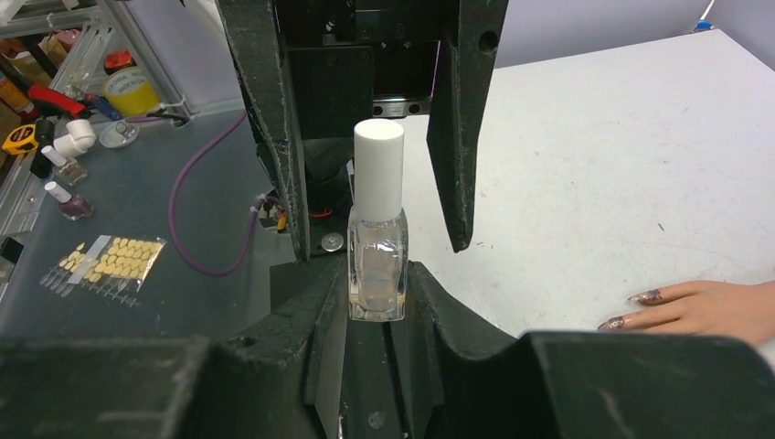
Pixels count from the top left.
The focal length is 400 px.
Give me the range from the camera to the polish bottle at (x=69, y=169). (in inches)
25.2 inches
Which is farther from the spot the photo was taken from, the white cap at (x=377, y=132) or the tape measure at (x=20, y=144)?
the tape measure
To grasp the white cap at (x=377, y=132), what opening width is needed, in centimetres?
1.5 centimetres
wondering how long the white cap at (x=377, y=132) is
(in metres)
0.032 metres
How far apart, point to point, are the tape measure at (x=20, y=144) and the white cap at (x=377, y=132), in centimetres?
88.4 centimetres
